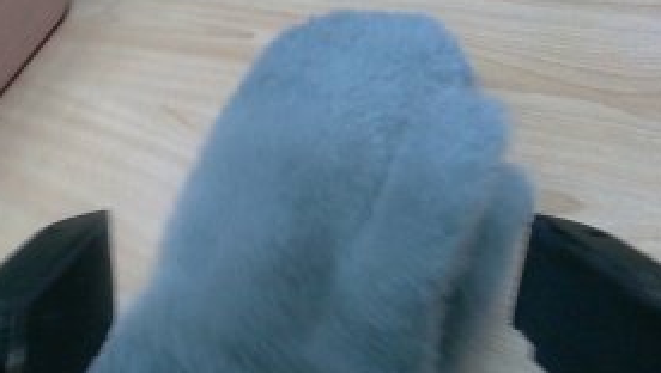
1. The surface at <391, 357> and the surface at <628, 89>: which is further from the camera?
surface at <628, 89>
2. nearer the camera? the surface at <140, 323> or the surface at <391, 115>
surface at <140, 323>
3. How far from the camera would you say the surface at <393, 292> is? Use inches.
5.4
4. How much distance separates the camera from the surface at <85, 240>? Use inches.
3.2
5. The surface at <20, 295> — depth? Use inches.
2.5
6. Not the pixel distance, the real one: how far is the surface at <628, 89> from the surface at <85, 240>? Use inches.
9.0
